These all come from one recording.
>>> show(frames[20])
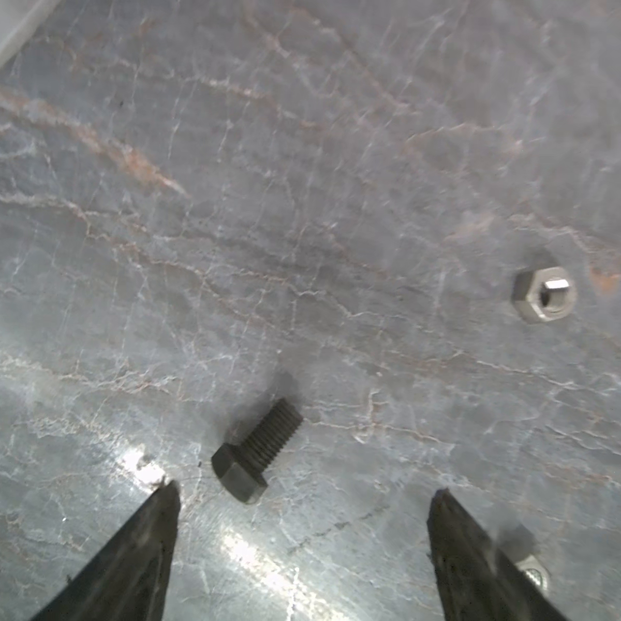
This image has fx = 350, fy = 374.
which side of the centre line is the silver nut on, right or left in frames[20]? right
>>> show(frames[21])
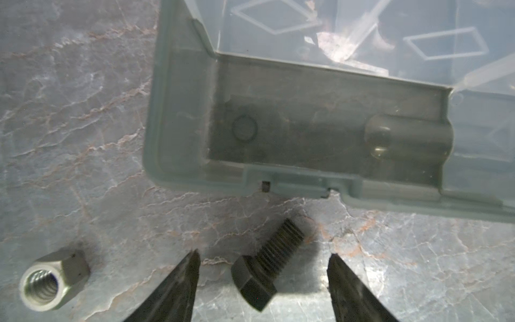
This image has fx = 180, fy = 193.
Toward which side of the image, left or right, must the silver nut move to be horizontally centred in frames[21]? right
